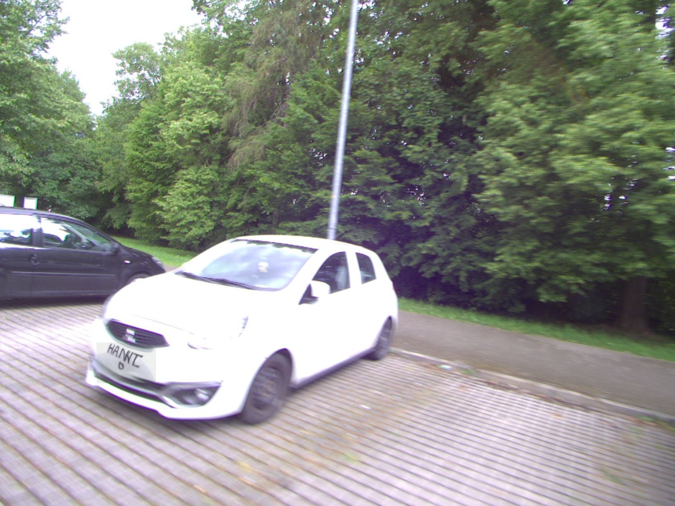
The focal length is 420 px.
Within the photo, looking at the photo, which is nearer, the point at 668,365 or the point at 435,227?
the point at 668,365

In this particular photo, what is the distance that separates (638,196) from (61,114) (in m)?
15.0

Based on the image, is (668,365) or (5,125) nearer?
(668,365)

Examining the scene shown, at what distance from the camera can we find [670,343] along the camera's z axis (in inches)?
369

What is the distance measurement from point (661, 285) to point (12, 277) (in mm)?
15472

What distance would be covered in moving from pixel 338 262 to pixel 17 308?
16.6ft

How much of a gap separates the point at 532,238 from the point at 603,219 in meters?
2.23

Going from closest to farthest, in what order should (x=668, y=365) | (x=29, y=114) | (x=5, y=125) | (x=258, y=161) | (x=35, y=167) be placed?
(x=668, y=365) < (x=5, y=125) < (x=29, y=114) < (x=258, y=161) < (x=35, y=167)

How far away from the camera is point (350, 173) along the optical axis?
12.8 m

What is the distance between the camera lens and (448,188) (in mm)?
12023

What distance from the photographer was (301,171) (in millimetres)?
14762

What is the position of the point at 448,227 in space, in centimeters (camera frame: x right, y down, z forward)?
(314, -68, 1171)

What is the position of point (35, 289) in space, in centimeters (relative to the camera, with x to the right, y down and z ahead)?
(-442, 51, 620)

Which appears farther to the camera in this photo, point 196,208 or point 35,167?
point 35,167

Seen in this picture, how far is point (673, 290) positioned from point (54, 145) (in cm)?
1937

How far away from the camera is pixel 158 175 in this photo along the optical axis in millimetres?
28282

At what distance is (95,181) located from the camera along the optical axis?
40.8m

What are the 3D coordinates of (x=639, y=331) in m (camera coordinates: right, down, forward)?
(7.78, 1.94, 10.51)

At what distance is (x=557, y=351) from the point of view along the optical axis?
264 inches

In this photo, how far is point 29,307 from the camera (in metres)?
6.47

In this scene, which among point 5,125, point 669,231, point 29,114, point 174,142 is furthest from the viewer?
point 174,142

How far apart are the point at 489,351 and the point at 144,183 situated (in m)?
27.2

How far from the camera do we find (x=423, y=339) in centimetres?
661
